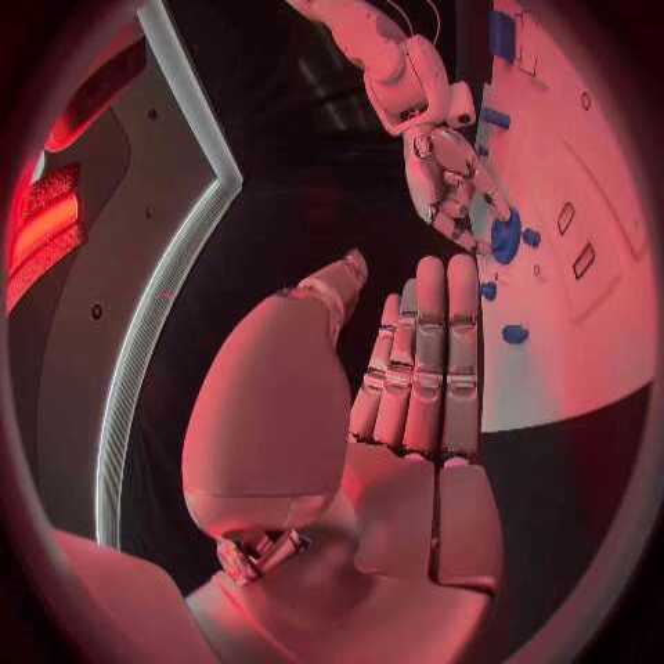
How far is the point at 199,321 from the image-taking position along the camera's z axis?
98.5 centimetres

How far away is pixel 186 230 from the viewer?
1.125 m

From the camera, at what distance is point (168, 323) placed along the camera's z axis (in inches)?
41.97

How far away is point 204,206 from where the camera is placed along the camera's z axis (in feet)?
3.981

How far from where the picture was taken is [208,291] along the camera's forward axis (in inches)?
41.22

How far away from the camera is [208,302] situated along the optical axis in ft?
3.336

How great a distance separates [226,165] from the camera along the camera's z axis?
1314mm

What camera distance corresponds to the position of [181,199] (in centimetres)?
107.1

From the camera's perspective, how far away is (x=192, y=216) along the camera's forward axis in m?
1.154
